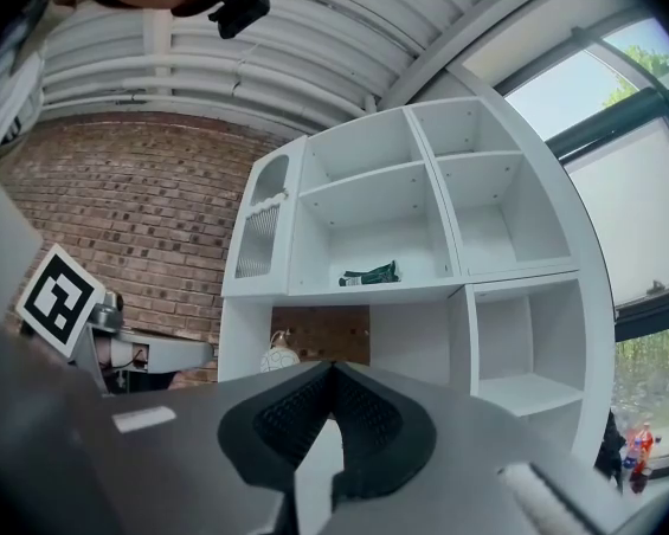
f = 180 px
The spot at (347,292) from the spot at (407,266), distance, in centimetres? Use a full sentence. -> Going straight from the spot at (347,292) to the spot at (407,266) covers 28.5 cm.
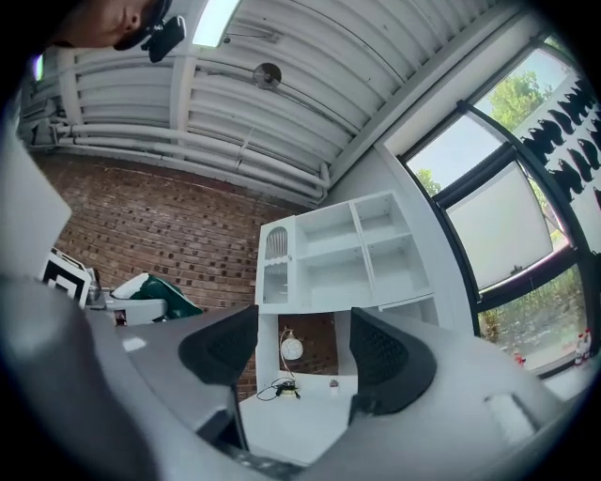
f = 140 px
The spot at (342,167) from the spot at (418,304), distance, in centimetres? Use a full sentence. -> Going straight from the spot at (342,167) to the spot at (418,304) covers 146.8 cm.
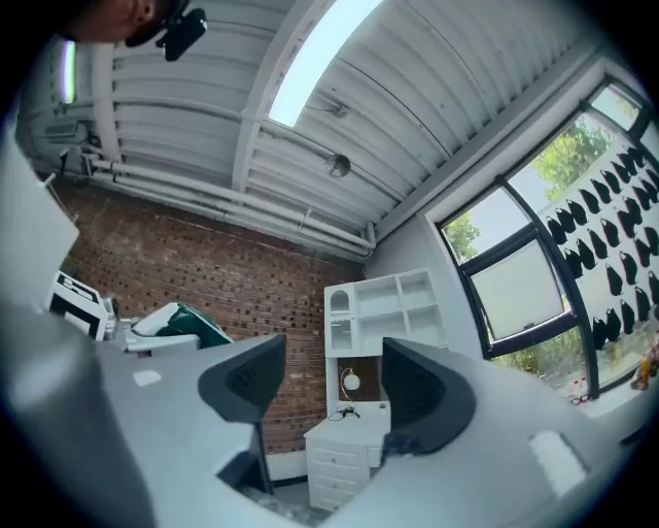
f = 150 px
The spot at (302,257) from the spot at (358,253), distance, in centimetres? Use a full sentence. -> Going straight from the spot at (302,257) to the spot at (358,253) covers 73.4 cm.
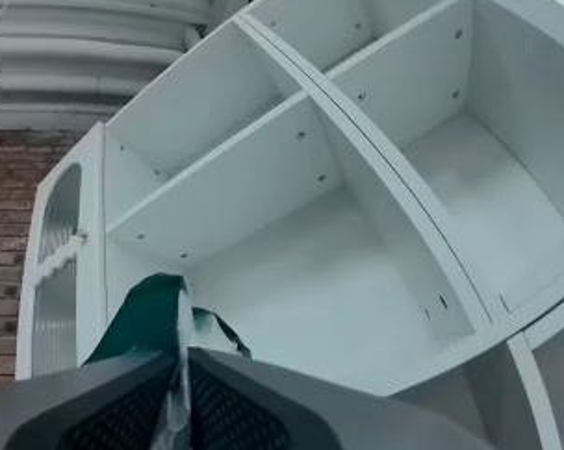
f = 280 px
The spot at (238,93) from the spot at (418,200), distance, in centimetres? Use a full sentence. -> Going straight from the spot at (238,93) to the spot at (418,200) covers 51.6 cm.
